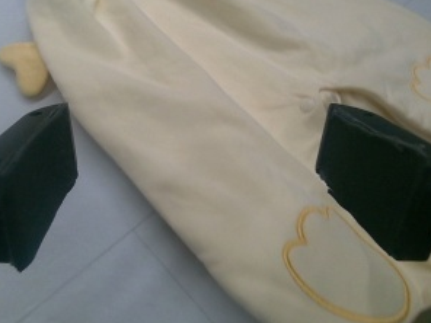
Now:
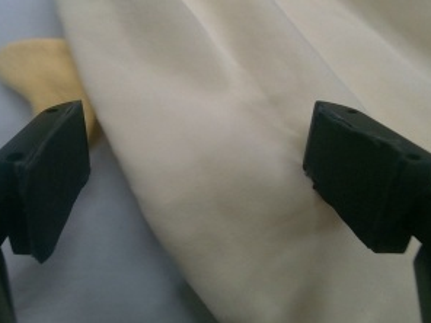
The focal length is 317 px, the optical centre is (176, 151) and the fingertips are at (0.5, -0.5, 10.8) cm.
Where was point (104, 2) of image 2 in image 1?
[57, 21]
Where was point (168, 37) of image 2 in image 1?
[90, 34]
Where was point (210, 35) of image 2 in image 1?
[115, 33]
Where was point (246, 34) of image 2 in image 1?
[135, 32]
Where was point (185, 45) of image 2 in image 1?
[100, 37]
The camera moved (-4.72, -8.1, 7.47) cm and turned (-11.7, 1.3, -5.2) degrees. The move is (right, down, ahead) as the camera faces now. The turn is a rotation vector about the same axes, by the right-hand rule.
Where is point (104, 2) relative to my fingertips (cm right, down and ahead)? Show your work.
In image 1: (57, 21)
Lens distortion: small
Corrected for the turn = (57, 21) rotated by (11.7, -1.3, 5.2) degrees = (51, -77)
Shift in y = -77 - 2 = -79 px
Pixels from centre = -77 - 151 = -228 px
Depth = (focal length × move down - pixels from centre × move ahead) / shift = (317 × (-8.1) - (-228) × 7.47) / (-79) = (-2567.7 - (-1703.16)) / (-79) = -864.54 / (-79) = 10.9 cm
Right of the camera = (x - centre x) × depth / focal length = (104 - 176) × 10.9 / 317 = -2.5 cm
Down from the camera = (y - centre y) × depth / focal length = (2 - 151) × 10.9 / 317 = -5.1 cm
Offset = (right, down, depth) - fingertips = (-2.5, -5.1, 10.9) - (0.5, -0.5, 10.8) = (-3.0, -4.6, 0.1) cm
Would closing now pinch that exact spot? no
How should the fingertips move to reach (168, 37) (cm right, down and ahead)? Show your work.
In image 1: (90, 34)
Lens distortion: small
Corrected for the turn = (90, 34) rotated by (11.7, -1.3, 5.2) degrees = (88, -57)
Shift in y = -57 - 37 = -94 px
Pixels from centre = -57 - 151 = -208 px
Depth = (focal length × move down - pixels from centre × move ahead) / shift = (317 × (-8.1) - (-208) × 7.47) / (-94) = (-2567.7 - (-1553.76)) / (-94) = -1013.94 / (-94) = 10.8 cm
Right of the camera = (x - centre x) × depth / focal length = (168 - 176) × 10.8 / 317 = -0.3 cm
Down from the camera = (y - centre y) × depth / focal length = (37 - 151) × 10.8 / 317 = -3.9 cm
Offset = (right, down, depth) - fingertips = (-0.3, -3.9, 10.8) - (0.5, -0.5, 10.8) = (-0.8, -3.4, 0.0) cm
Would closing now pinch that exact spot? no
